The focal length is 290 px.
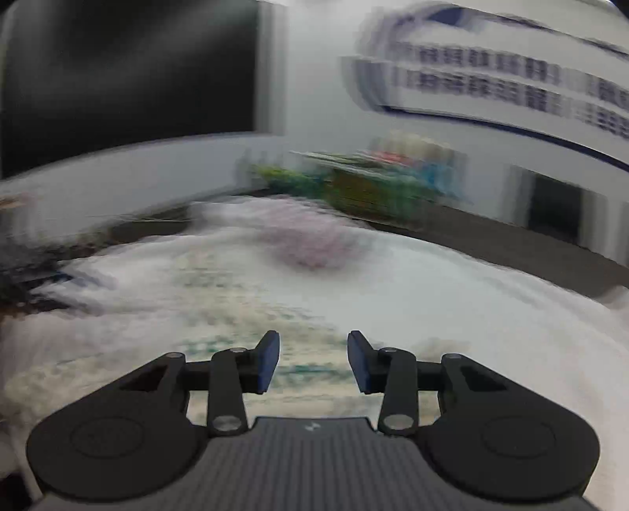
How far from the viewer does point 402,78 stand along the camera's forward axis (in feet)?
6.890

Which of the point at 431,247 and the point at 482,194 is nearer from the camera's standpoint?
the point at 431,247

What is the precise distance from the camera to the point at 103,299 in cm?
32.3

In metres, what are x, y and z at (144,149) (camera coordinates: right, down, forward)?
(-1.168, -0.823, 1.669)

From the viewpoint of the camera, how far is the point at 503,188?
1.911m

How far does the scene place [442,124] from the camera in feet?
6.731

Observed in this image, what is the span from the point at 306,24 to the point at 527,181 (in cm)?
264.4

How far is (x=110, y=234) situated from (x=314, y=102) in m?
2.713

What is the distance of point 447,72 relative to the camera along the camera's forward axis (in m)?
1.837

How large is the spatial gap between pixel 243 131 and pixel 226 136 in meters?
0.183

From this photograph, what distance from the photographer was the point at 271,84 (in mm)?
2323

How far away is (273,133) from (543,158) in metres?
2.364

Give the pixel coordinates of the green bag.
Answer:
(369, 188)

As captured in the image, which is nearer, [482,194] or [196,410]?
[196,410]

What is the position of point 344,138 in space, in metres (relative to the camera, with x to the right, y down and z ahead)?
(0.306, -1.262, 2.665)

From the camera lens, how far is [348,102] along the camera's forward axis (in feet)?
8.198

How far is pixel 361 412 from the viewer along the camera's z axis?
0.214 meters

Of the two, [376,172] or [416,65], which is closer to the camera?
[376,172]
